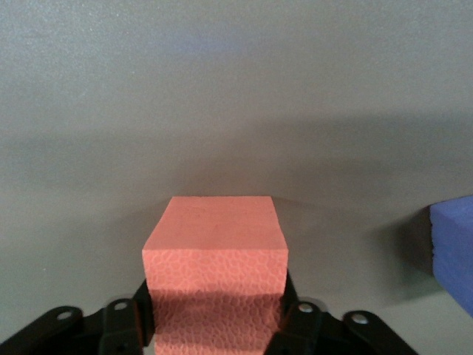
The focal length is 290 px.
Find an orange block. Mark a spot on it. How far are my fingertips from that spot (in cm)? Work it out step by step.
Where the fingertips would meet: pixel (220, 289), depth ~ 16.4 cm
Orange block: pixel (216, 251), depth ~ 11.3 cm
Ahead = object depth - fingertip depth = 11.3 - 16.4 = -5.1 cm
Right of the fingertips ~ 0.1 cm
Down from the fingertips ~ -3.4 cm
Total distance = sqrt(ahead**2 + right**2 + down**2) = sqrt((-5.1)**2 + 0.1**2 + (-3.4)**2) = 6.1 cm
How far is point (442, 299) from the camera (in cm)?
19.8
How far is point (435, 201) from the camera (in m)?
0.17
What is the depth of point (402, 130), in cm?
15.9
